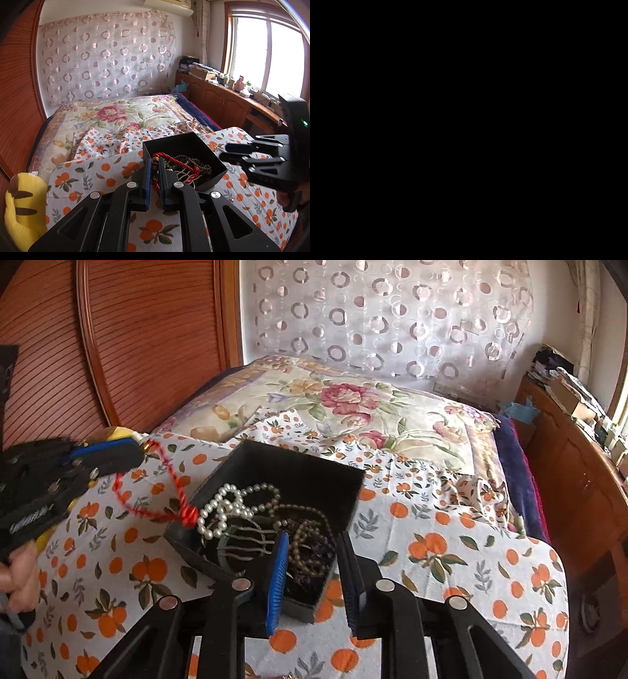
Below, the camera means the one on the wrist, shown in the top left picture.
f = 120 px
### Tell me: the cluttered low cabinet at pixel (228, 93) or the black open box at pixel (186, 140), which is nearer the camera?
Looks like the black open box.

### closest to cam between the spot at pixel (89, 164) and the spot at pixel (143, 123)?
That's the spot at pixel (89, 164).

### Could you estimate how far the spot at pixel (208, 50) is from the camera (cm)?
About 163.9 centimeters.

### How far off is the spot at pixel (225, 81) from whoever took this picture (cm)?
150.5 centimeters.

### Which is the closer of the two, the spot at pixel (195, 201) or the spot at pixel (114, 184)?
Pretty sure it's the spot at pixel (195, 201).

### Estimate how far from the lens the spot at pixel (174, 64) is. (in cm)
About 197.1 centimeters.

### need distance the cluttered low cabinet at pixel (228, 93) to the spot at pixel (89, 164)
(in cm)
Estimated: 155.4 centimeters.

